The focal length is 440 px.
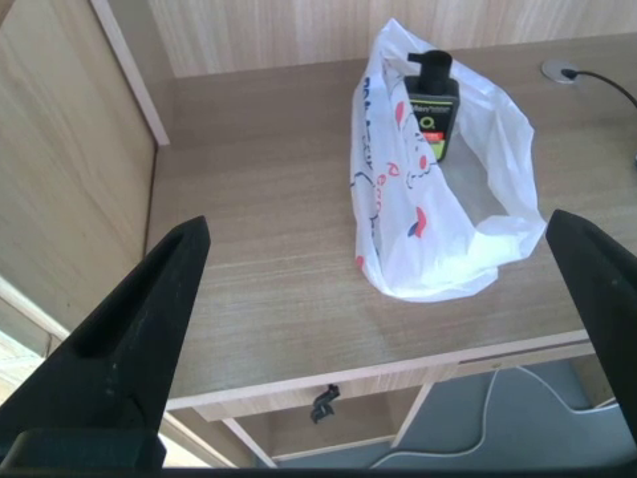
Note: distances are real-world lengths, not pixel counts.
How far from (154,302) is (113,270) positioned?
1.110 ft

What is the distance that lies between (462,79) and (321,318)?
1.066 ft

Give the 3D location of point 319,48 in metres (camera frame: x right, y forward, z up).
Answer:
(0.001, 0.631, 0.274)

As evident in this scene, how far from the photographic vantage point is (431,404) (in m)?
1.020

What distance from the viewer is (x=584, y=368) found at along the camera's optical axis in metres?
0.996

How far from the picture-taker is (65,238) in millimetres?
324

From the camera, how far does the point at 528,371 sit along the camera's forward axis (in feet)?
3.469

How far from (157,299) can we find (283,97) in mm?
556

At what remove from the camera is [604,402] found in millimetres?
970

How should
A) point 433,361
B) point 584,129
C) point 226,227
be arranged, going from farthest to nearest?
point 584,129
point 226,227
point 433,361

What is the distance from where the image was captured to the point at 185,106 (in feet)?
1.987

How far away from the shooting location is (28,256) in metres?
0.275

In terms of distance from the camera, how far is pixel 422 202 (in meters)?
0.347

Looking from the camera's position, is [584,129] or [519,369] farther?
[519,369]

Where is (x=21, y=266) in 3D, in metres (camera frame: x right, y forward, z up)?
(-0.179, 0.268, -0.017)

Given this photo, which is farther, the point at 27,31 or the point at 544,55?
the point at 544,55

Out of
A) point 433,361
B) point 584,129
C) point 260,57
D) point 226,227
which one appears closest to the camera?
point 433,361

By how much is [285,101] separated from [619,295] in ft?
1.837

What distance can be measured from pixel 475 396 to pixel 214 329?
826mm

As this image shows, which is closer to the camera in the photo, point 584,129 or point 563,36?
point 584,129

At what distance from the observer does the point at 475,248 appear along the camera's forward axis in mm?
304

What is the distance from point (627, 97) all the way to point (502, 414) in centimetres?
73.4

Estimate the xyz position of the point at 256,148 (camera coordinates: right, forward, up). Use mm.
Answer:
(-78, 554, 114)
